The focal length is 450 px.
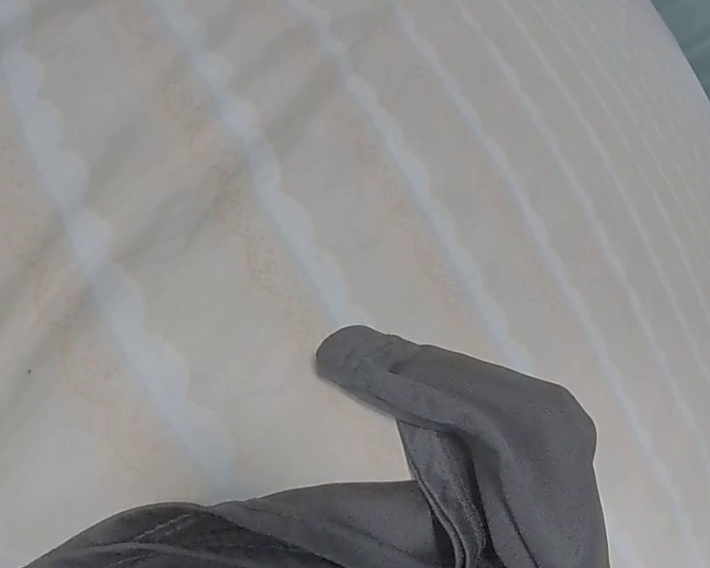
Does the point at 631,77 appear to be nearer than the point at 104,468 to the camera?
No

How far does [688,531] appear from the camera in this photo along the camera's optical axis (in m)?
0.245

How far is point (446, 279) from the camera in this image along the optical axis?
0.744ft

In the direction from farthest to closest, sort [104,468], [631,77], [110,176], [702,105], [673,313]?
[702,105], [631,77], [673,313], [110,176], [104,468]

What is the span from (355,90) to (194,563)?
0.232 metres

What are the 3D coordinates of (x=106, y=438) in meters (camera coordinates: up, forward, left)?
(-0.044, 0.137, 0.082)

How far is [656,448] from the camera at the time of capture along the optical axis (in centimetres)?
26.0

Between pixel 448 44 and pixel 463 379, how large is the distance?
25.5 cm

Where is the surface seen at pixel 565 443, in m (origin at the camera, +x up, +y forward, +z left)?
(-0.059, 0.152, -0.079)

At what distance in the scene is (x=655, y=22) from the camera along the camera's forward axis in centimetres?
82.5

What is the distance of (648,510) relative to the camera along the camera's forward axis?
23.2 centimetres

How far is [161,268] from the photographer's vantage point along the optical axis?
169mm

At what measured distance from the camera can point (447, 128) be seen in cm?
27.6

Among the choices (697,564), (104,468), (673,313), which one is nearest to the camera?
(104,468)

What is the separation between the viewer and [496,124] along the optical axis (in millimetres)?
304

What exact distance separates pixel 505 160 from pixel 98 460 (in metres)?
0.273

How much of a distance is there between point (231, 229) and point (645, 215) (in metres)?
0.375

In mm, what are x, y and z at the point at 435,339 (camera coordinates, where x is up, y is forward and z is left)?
(-25, 209, -37)

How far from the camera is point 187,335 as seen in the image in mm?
163

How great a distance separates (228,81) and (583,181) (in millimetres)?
264

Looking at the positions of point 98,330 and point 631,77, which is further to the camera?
point 631,77

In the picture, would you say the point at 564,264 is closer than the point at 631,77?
Yes
